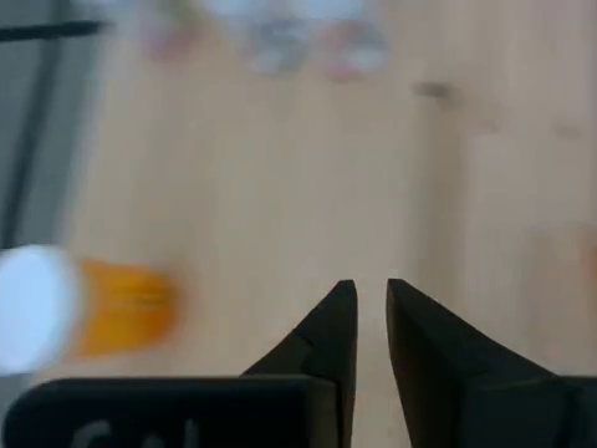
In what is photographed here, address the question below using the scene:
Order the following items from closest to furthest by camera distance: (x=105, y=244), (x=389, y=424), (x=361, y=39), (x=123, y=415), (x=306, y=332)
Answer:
(x=123, y=415), (x=306, y=332), (x=105, y=244), (x=389, y=424), (x=361, y=39)

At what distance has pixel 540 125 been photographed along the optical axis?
0.300 meters

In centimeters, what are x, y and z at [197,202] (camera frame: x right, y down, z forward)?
(-5.2, -1.1, 21.3)

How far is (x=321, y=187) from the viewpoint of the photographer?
0.704ft

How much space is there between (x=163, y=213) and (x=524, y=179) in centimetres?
25.8

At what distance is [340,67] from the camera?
23.2 cm

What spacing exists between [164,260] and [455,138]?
0.242 m

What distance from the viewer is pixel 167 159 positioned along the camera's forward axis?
0.225m

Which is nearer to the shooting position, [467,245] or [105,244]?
[105,244]

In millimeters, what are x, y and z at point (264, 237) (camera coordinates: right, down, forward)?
(-16, 6, 199)

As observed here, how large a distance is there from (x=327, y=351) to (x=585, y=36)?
36.8 centimetres

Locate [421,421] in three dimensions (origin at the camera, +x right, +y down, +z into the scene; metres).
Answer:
(0.024, 0.039, 0.076)

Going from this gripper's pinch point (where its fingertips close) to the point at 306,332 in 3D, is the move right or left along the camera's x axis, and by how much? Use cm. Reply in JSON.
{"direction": "left", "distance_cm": 1.8}

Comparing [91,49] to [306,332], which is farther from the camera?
[91,49]

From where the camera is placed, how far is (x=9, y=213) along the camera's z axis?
61.16 inches

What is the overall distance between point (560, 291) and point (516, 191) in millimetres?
81

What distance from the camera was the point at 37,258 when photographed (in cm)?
15.2

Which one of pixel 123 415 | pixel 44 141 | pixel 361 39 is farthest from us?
pixel 44 141

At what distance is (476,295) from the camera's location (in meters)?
0.291

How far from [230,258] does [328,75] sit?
0.388ft

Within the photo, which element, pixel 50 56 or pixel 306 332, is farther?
pixel 50 56

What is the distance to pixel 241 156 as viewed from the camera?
0.211m

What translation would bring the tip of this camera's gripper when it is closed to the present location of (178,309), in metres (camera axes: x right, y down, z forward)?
(-0.078, 0.021, 0.094)

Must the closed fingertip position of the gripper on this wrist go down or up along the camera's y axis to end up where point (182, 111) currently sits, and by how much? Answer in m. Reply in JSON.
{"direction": "up", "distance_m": 0.083}

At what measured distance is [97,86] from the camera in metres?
0.255

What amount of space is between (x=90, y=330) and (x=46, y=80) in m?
1.820

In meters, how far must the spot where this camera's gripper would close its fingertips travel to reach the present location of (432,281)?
0.215
